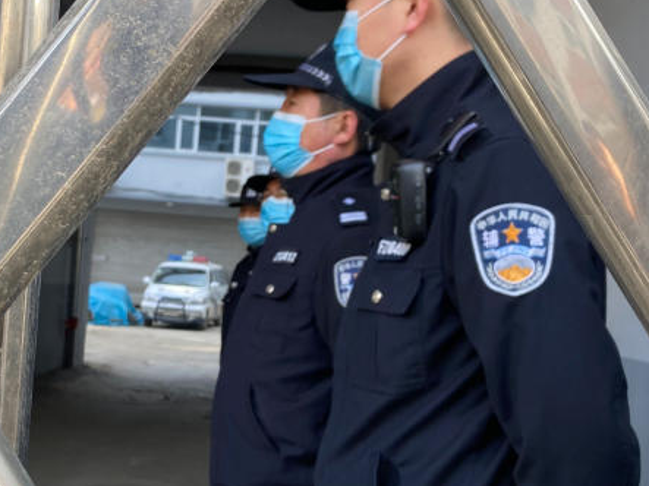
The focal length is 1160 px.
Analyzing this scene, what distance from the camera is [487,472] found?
1645mm

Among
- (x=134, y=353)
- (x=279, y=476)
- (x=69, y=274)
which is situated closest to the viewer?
(x=279, y=476)

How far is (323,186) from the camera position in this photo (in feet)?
10.3

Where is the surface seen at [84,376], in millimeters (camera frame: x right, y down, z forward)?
(-2803, 1561, 13360)

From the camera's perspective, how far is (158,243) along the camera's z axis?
104 ft

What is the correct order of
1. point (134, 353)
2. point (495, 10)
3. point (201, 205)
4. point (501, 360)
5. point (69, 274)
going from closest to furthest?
1. point (495, 10)
2. point (501, 360)
3. point (69, 274)
4. point (134, 353)
5. point (201, 205)

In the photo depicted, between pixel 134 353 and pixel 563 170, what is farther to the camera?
pixel 134 353

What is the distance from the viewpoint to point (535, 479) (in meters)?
1.57

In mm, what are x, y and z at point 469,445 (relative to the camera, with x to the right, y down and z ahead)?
(206, 289, 1664)

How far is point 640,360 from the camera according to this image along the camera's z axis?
10.2 feet

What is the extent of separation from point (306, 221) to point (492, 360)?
1591 mm

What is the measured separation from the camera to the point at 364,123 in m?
3.05

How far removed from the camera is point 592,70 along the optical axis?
787 millimetres

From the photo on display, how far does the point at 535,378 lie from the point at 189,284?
79.6ft

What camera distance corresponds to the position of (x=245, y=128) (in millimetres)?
32060

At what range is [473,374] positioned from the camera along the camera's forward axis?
1.69 m

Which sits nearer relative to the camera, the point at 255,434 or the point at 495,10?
the point at 495,10

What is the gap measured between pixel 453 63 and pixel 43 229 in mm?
1304

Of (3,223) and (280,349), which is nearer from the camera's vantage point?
(3,223)

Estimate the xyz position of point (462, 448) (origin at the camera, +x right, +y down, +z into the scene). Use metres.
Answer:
(0.20, 0.29, 1.66)

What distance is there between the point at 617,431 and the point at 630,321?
5.62 ft

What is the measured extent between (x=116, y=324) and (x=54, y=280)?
11.7 m

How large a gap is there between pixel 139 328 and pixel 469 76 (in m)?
23.0
